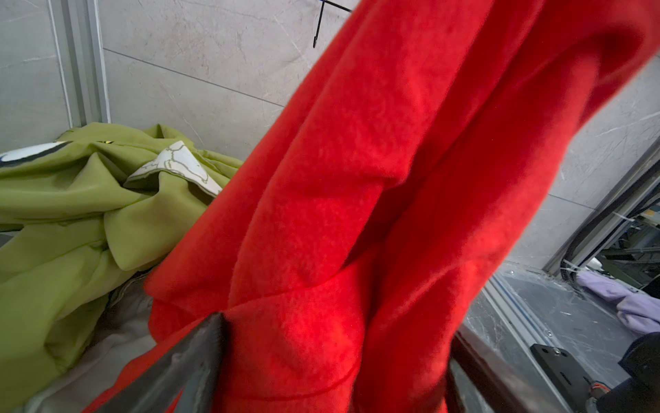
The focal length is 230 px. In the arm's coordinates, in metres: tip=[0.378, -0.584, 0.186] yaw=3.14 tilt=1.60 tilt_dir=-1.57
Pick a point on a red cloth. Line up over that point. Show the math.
Red cloth: at (338, 171)
Spot straight below the gripper: (327, 330)
Gap right in the picture ≈ -0.014 m (measured parallel to the ground, though from here the point appears right of the landing spot)
Gap up in the picture ≈ -0.010 m (measured parallel to the ground, though from here the point appears above the landing spot)
Picture right, in the arm's axes = (cos(yaw), sin(yaw)) = (cos(3.14), sin(3.14)) = (-1.000, 0.002)
Picture up, in the arm's axes = (-sin(yaw), cos(yaw)) = (-0.002, -1.000)
Move = gap right × picture right + gap up × picture up = -0.014 × (-1.000, 0.002) + (-0.010) × (-0.002, -1.000) = (0.014, 0.010) m
New position = tip + move = (0.378, -0.584) + (0.014, 0.010) = (0.392, -0.574) m
Distance to move = √(0.014² + 0.010²) = 0.017 m
Lined up to begin with (within 0.02 m)? 0.017 < 0.02, so yes
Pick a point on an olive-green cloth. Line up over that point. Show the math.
Olive-green cloth: at (99, 230)
Spot straight below the gripper: (327, 330)
Gap right in the picture ≈ -0.142 m
Gap up in the picture ≈ 0.065 m
Picture right, in the arm's axes = (cos(yaw), sin(yaw)) = (cos(3.14), sin(3.14)) = (-1.000, 0.002)
Picture up, in the arm's axes = (-sin(yaw), cos(yaw)) = (-0.002, -1.000)
Move = gap right × picture right + gap up × picture up = -0.142 × (-1.000, 0.002) + 0.065 × (-0.002, -1.000) = (0.142, -0.065) m
New position = tip + move = (0.378, -0.584) + (0.142, -0.065) = (0.520, -0.649) m
Distance to move = √(0.142² + (-0.065)²) = 0.156 m
Lined up to begin with (within 0.02 m)? 0.156 ≥ 0.02, so no
